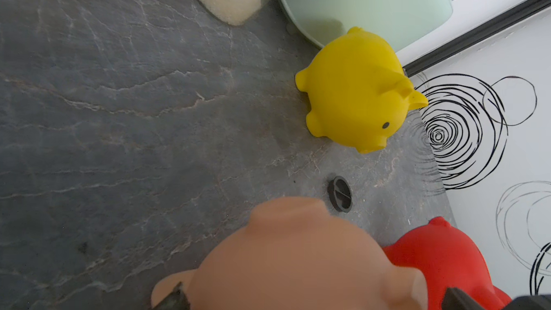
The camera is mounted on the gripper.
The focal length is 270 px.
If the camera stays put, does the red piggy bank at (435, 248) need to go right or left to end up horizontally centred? Left
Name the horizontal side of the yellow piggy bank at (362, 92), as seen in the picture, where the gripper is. Left
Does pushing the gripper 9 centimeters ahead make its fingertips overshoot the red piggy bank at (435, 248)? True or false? False
